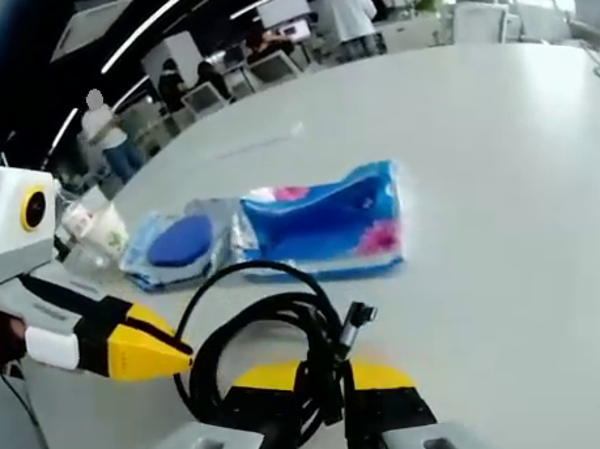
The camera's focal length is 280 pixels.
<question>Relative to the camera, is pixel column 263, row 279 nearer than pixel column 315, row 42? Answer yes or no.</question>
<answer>Yes.</answer>
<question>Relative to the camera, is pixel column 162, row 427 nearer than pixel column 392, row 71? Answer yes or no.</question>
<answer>Yes.</answer>
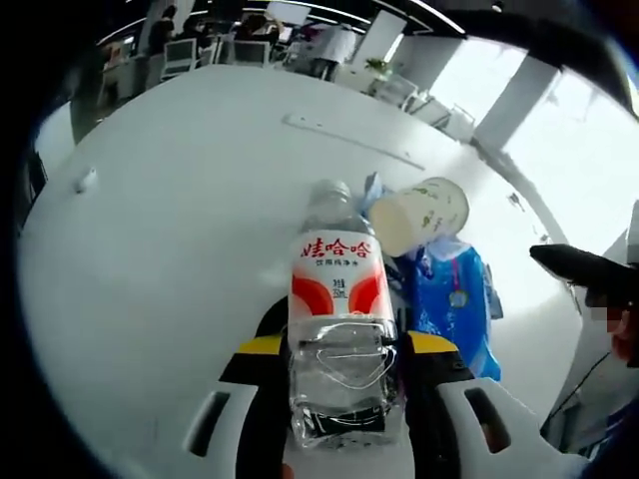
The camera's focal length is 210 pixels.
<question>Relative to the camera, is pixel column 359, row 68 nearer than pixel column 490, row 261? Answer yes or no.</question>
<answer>No.</answer>
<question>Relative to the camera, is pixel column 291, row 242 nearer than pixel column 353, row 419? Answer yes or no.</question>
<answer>No.</answer>
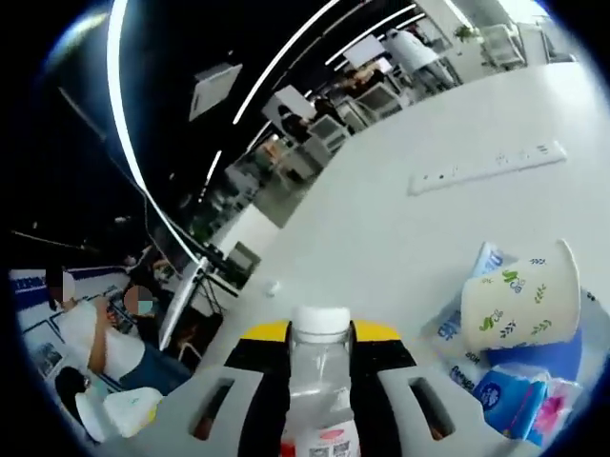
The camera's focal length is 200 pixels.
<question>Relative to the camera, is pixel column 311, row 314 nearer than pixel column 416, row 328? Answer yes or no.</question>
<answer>Yes.</answer>
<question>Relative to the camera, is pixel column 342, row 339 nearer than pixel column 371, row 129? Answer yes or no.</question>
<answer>Yes.</answer>
